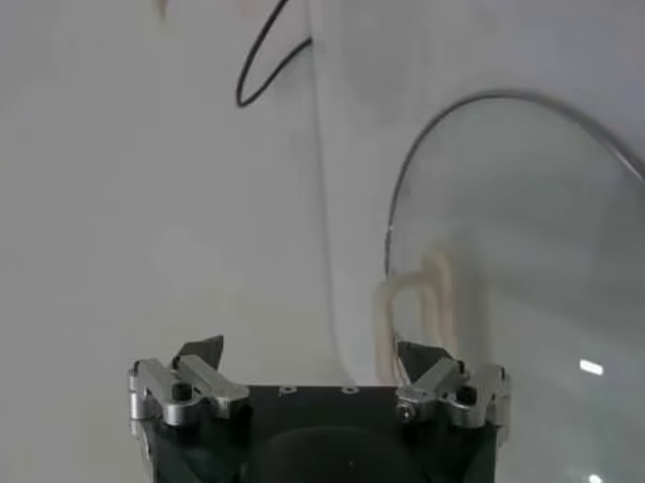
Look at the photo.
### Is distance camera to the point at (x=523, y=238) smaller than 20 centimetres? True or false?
false

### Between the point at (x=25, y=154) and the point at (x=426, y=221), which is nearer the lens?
The point at (x=426, y=221) is in front.

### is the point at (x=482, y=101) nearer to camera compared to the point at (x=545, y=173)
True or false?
false

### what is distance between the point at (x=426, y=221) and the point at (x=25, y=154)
Close to 52.3 centimetres.

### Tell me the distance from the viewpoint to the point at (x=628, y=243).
It's 18.3 centimetres away.

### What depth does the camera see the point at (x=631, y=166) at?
Estimated at 17.7 centimetres.

